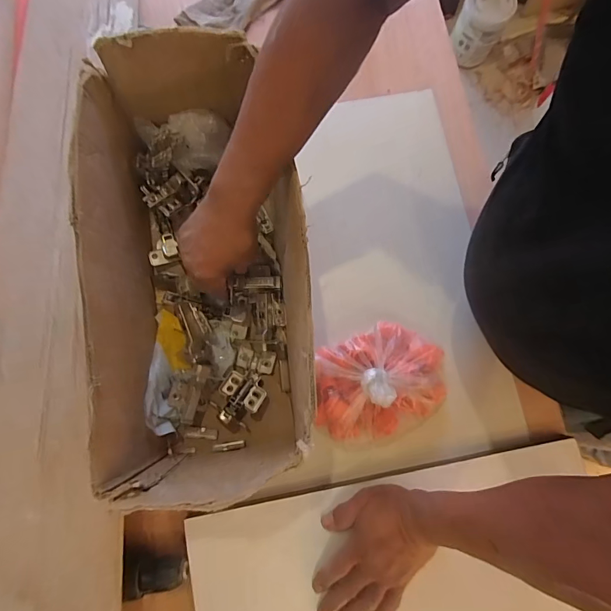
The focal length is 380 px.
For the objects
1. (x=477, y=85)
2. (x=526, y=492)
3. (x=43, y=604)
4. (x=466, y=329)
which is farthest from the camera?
(x=477, y=85)

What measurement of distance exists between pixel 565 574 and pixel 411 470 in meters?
0.249

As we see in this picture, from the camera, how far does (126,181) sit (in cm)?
50.3

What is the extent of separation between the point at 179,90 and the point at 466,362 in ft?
1.685

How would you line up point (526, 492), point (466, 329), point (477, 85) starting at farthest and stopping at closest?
point (477, 85) > point (466, 329) > point (526, 492)

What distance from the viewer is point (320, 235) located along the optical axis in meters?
0.557

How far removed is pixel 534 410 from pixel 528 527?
26.6 centimetres

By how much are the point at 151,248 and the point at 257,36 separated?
0.396 meters

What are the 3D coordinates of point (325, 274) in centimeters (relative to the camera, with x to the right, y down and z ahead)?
(2.9, -4.5, 55.2)

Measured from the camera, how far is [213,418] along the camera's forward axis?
1.644ft

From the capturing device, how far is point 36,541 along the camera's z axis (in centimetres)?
39.1

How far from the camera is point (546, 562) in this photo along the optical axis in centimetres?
27.1

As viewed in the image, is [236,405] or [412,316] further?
[412,316]

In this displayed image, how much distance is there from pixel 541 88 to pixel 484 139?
294 millimetres

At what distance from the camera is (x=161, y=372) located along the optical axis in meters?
0.489

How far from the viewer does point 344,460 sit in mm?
502

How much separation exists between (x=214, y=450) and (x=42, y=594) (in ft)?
0.684

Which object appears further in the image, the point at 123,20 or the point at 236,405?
the point at 123,20

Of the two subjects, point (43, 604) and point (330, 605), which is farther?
point (330, 605)

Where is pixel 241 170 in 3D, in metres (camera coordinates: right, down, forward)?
(-0.061, -0.130, 0.367)

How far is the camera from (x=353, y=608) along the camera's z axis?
0.440 metres

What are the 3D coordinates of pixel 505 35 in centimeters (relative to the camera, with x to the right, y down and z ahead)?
(75.6, -102.1, 144.8)

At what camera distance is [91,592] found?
381 mm
